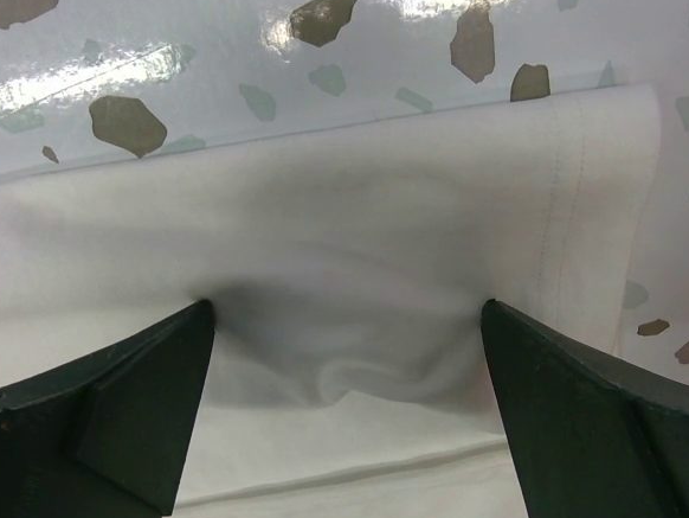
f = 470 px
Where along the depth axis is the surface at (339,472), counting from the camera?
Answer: 179 mm
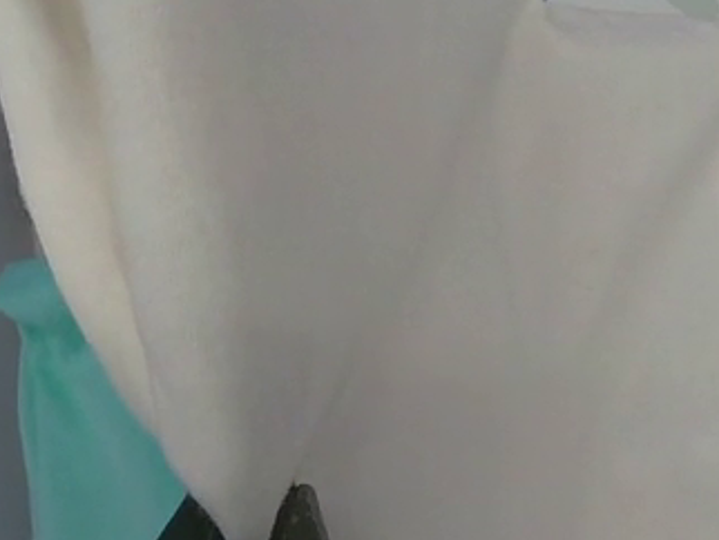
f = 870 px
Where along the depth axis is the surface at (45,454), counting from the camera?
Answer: 383 mm
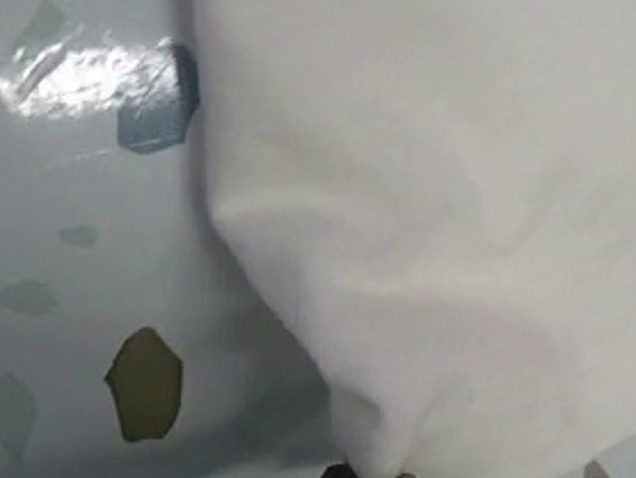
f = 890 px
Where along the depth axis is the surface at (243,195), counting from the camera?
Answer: 134 mm
